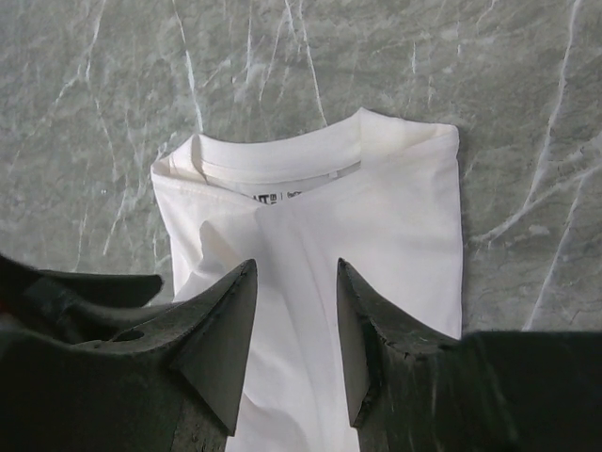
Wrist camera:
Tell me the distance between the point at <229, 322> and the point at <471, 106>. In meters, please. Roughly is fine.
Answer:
0.18 m.
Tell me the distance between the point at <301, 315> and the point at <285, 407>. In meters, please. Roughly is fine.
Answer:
0.08 m.
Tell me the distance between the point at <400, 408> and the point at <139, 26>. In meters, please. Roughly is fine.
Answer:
0.37 m.
